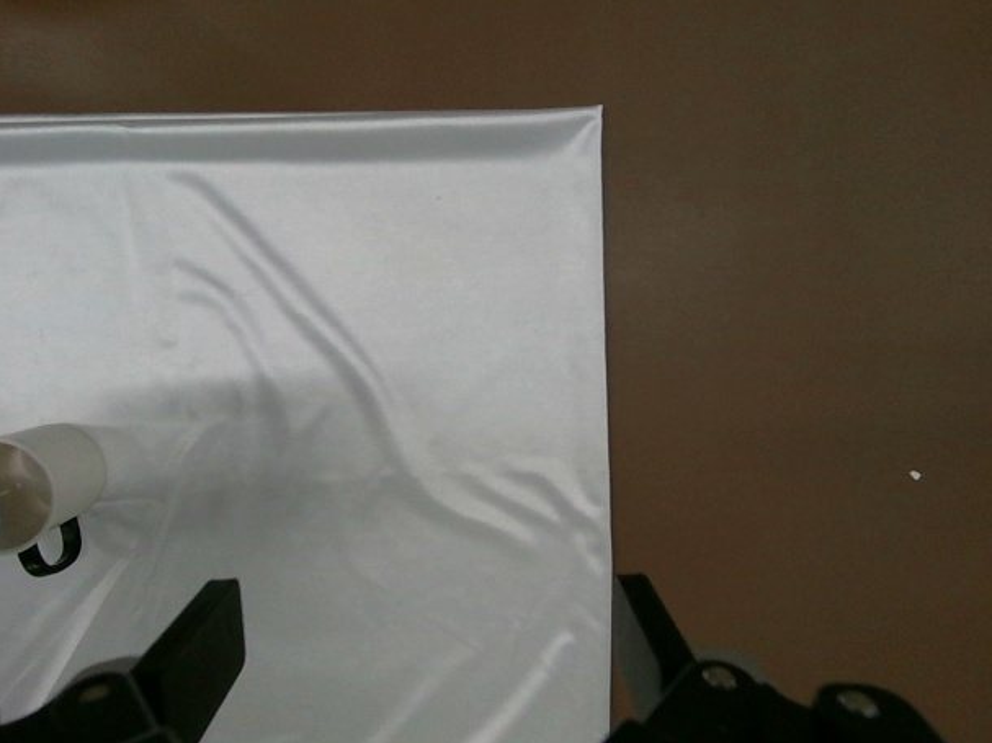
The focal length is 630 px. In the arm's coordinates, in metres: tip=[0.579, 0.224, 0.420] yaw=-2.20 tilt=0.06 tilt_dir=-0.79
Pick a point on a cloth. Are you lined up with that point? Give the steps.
Cloth: pixel (317, 329)
Going straight down, the gripper lands at: (452, 394)
Error right in the picture ≈ -0.121 m
Error up in the picture ≈ 0.061 m
Picture right, in the arm's axes = (cos(yaw), sin(yaw)) = (cos(-2.20), sin(-2.20)) = (-0.589, -0.808)
Picture up, in the arm's axes = (-sin(yaw), cos(yaw)) = (0.808, -0.589)
Move = error right · picture right + error up · picture up = -0.121 · (-0.589, -0.808) + 0.061 · (0.808, -0.589) = (0.121, 0.062) m
Target = tip + move = (0.579, 0.224) + (0.121, 0.062) = (0.700, 0.286) m
Length of the move = √(0.121² + 0.062²) = 0.136 m
Lined up (within 0.02 m)? 0.136 ≥ 0.02, so no
